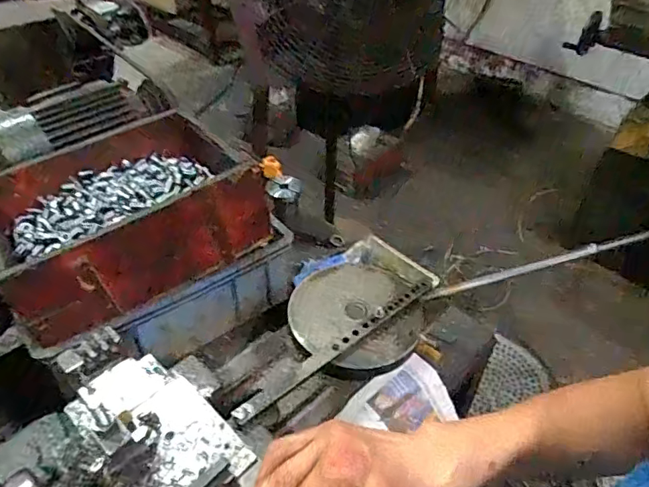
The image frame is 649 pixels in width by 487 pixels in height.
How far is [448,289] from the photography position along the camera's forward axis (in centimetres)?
76.0

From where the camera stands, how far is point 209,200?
0.70 metres

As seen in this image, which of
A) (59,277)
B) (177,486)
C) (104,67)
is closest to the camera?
(177,486)

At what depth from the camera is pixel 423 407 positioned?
0.74 metres

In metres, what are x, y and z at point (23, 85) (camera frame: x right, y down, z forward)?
(-0.693, -0.365, 1.195)

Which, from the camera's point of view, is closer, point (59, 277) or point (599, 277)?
point (59, 277)

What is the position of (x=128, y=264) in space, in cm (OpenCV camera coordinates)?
(-25.9, 2.9, 67.6)

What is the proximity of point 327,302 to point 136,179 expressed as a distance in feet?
1.17

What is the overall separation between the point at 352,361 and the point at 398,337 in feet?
0.26

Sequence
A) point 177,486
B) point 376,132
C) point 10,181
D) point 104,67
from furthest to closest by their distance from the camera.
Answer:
point 376,132
point 104,67
point 10,181
point 177,486

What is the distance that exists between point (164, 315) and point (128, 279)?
9.5cm

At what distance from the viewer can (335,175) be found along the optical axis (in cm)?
237.3

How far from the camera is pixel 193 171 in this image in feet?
2.79

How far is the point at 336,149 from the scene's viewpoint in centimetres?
227.2

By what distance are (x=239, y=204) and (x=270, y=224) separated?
3.59 inches

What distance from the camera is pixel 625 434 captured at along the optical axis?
352 millimetres

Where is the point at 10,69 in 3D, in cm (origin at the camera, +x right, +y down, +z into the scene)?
(-70.9, -39.4, 117.1)

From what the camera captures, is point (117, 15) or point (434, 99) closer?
point (117, 15)

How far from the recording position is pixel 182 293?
760 millimetres

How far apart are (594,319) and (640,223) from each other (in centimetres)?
44.1

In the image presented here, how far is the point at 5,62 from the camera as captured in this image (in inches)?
45.77

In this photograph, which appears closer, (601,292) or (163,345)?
(163,345)

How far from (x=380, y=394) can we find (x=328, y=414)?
144mm
